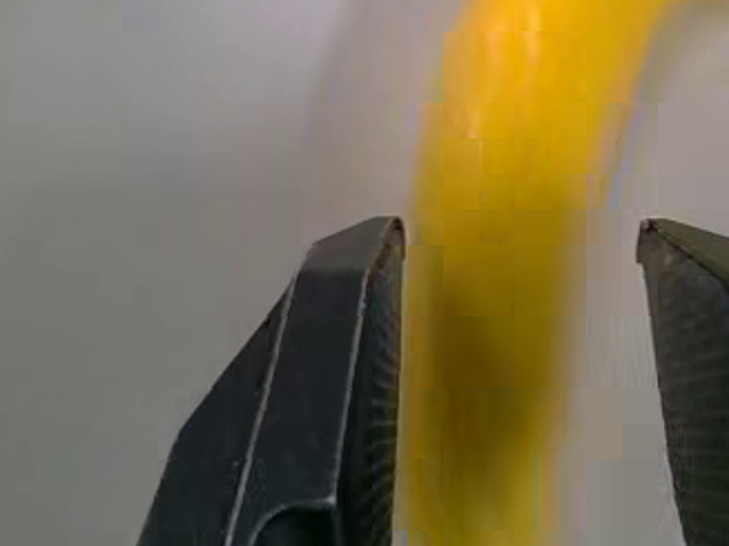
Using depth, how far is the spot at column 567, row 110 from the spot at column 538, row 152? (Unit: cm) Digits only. 0.9
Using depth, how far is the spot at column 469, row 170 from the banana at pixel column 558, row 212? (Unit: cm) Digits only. 1.4
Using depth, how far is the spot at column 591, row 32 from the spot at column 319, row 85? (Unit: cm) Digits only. 4.3
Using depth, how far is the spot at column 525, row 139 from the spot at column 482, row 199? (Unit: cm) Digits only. 1.1
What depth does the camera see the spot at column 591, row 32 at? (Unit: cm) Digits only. 12.6
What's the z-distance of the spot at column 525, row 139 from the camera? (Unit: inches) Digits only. 4.7
